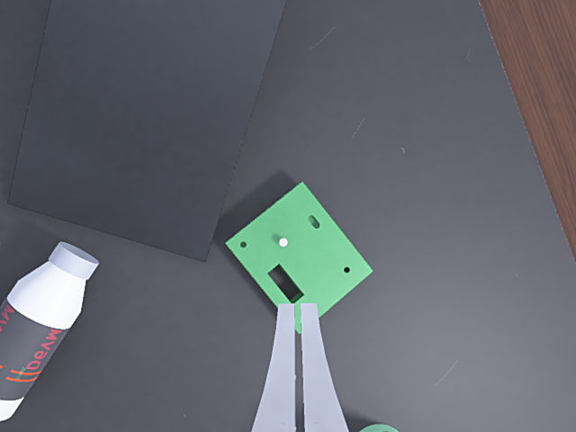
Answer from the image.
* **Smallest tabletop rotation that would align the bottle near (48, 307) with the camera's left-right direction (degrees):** 58°
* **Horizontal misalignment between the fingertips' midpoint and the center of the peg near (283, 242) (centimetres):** 3.1 centimeters
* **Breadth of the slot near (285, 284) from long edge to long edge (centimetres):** 1.2 centimeters
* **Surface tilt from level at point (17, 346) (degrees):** 15°
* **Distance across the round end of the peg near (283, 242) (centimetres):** 0.6 centimeters
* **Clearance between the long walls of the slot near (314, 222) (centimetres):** 0.5 centimeters
